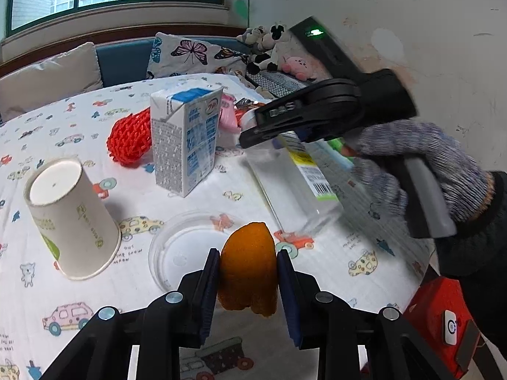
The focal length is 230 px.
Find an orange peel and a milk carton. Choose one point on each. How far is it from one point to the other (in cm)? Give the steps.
Orange peel: pixel (249, 264), depth ≈ 11.0 cm
Milk carton: pixel (184, 143), depth ≈ 19.0 cm
Gap in the image plane ≈ 9.9 cm
Depth gap = 19.0 - 11.0 = 8.0 cm
Total distance = sqrt(gap in the image plane^2 + depth gap^2) = sqrt(9.9^2 + 8.0^2) = 12.7 cm
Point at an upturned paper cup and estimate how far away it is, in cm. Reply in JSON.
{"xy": [70, 220], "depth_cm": 11.9}
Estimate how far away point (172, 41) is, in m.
0.96
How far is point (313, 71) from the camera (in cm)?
117.3
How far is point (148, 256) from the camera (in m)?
0.18
